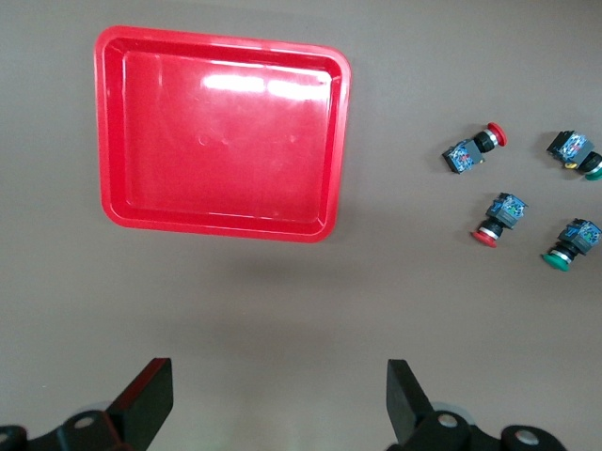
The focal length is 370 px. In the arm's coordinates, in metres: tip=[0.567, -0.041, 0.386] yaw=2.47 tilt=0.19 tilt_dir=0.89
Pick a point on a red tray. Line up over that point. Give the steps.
Red tray: pixel (222, 129)
Where the gripper would land: (296, 199)
Offset right in the picture ≈ -0.104 m
Offset up in the picture ≈ 0.103 m
Picture right, in the arm's axes = (cos(yaw), sin(yaw)) = (cos(2.47), sin(2.47)) = (-0.783, 0.622)
Picture up, in the arm's axes = (-sin(yaw), cos(yaw)) = (-0.622, -0.783)
Move = offset right × picture right + offset up × picture up = -0.104 × (-0.783, 0.622) + 0.103 × (-0.622, -0.783) = (0.017, -0.145) m
Target = tip + move = (0.567, -0.041) + (0.017, -0.145) = (0.584, -0.186) m
Distance to move = √(0.017² + (-0.145)²) = 0.146 m
Lined up before the move (within 0.02 m)? 0.146 ≥ 0.02, so no
